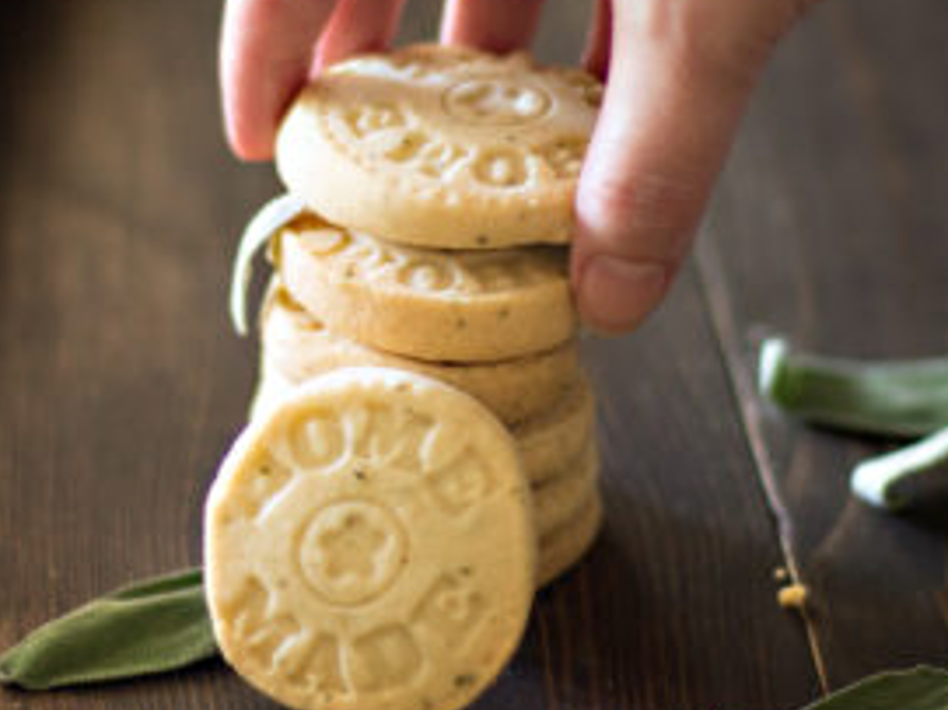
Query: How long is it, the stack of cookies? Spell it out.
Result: one hundred two millimetres
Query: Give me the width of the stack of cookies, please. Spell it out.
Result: sixty-two millimetres
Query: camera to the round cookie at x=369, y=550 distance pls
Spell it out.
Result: five hundred fifty-nine millimetres
